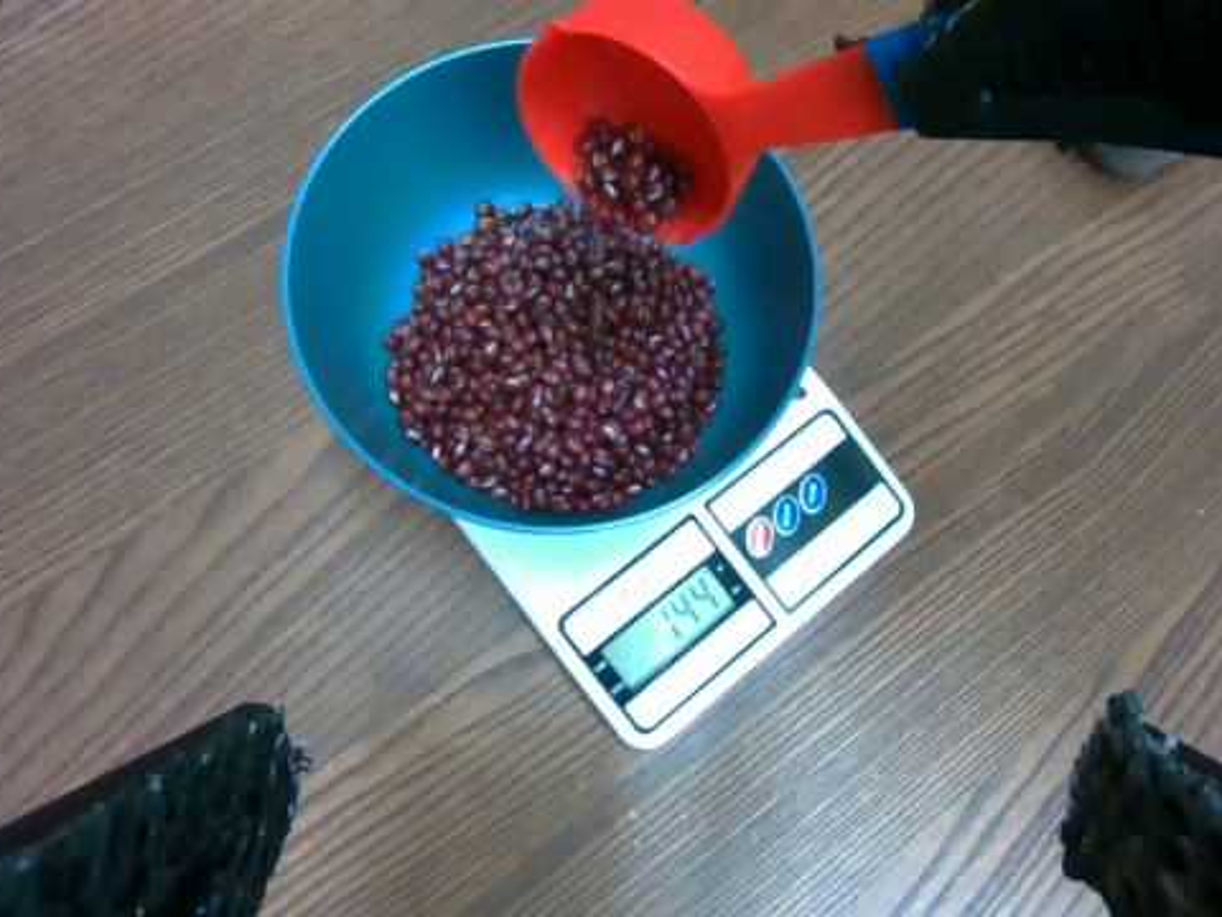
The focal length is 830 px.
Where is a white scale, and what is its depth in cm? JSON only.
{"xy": [663, 599], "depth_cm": 32.2}
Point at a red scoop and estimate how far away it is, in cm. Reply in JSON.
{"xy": [635, 62], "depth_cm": 19.3}
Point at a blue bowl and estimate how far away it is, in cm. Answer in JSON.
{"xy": [426, 154], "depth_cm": 29.3}
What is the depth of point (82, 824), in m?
0.065
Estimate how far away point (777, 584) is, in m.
0.331
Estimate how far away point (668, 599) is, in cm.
32.2
